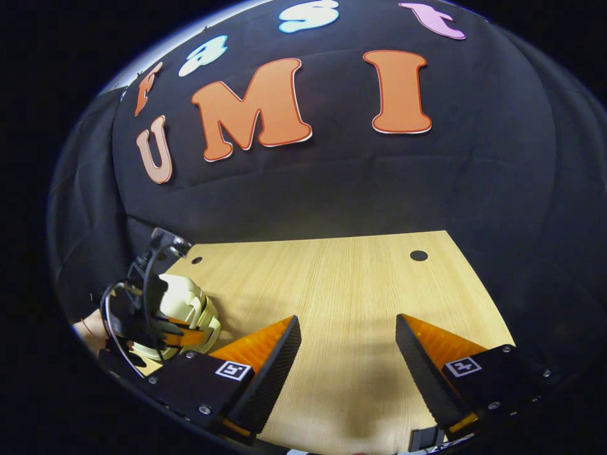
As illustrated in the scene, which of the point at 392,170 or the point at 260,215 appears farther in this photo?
the point at 260,215

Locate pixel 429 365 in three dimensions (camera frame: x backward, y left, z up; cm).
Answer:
(-6.2, -5.7, -7.8)

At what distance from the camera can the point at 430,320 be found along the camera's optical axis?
12.31 inches

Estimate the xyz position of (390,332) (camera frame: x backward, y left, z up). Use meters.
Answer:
(-0.322, -0.161, -0.235)

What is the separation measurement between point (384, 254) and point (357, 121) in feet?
1.414

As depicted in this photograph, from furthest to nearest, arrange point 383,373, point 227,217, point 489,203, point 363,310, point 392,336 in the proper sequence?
point 227,217, point 489,203, point 363,310, point 392,336, point 383,373

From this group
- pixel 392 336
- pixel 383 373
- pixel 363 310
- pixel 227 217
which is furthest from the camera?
pixel 227 217

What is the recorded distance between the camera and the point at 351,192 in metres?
0.572

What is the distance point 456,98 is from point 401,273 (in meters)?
0.580

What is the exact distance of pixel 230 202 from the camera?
2.237ft

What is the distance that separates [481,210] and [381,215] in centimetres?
35.6

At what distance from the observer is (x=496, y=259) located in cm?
50.0

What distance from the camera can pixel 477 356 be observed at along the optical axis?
49 mm

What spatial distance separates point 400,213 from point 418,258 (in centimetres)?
17.0

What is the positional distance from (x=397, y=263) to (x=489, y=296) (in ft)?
0.914

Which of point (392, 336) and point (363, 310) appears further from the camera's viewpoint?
point (363, 310)

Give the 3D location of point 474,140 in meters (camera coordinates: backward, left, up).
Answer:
(-0.369, -0.463, 0.294)

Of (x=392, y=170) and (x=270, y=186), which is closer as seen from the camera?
(x=392, y=170)

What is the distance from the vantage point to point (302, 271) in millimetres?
580

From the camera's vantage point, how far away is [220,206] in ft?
2.303

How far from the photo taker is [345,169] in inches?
20.86

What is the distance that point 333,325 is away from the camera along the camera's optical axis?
14.86 inches

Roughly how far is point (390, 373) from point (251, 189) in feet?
2.140
